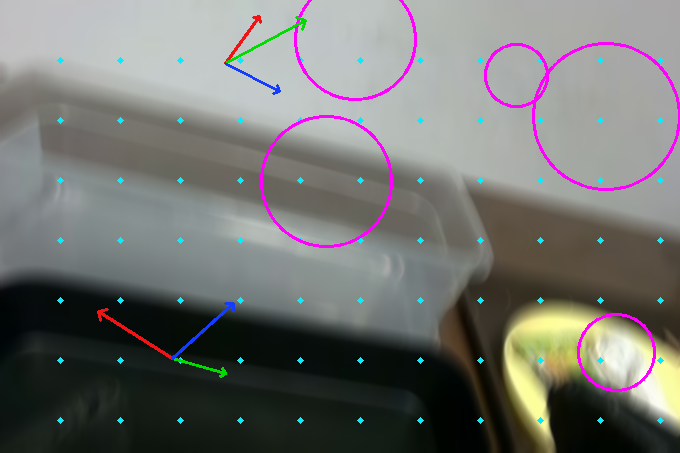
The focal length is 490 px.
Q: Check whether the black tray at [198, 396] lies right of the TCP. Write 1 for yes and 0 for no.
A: 0
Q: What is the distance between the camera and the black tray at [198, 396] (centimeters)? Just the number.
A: 26.9
